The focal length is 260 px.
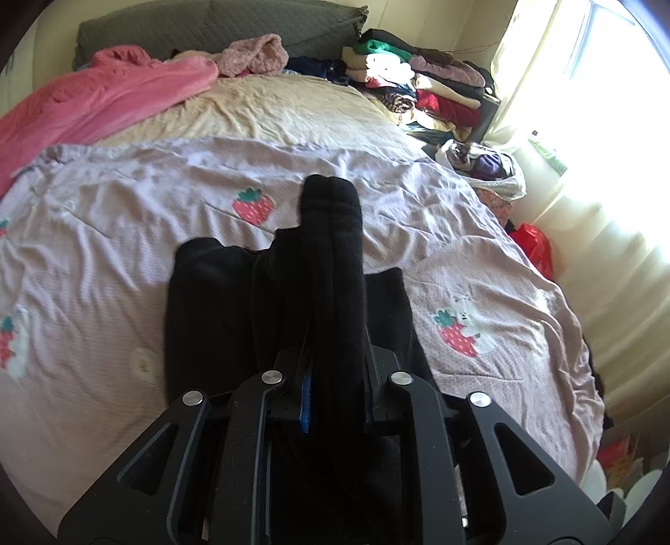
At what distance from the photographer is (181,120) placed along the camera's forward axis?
52.4 centimetres

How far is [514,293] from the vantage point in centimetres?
34.3

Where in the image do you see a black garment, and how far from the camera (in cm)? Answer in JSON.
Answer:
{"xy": [209, 315], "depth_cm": 17.1}

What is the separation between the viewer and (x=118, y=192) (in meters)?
0.256

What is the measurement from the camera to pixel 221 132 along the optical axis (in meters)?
0.500

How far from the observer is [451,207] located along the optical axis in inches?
17.90

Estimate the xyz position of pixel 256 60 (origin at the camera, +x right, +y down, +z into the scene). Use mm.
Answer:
(-425, -1127, 1028)

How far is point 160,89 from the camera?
1.692 ft

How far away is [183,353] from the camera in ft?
0.514

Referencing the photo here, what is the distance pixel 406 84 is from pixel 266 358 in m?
1.614

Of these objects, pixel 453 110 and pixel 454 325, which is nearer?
pixel 454 325

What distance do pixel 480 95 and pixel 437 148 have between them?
0.582 metres

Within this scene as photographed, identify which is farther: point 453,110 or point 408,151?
point 453,110

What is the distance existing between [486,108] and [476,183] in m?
0.679

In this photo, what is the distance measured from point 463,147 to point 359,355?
1.627m

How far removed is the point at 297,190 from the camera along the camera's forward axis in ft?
1.138

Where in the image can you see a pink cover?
(104, 97)

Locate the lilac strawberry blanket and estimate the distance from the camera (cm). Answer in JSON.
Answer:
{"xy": [125, 209], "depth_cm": 25.1}

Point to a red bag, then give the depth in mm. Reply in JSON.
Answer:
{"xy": [534, 245], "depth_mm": 1086}

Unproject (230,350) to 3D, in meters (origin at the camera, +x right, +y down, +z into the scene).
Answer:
(-0.071, 0.057, 0.159)

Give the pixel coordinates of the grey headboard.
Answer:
[167,29]

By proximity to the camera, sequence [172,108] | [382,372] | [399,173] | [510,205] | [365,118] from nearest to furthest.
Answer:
[382,372]
[399,173]
[172,108]
[365,118]
[510,205]
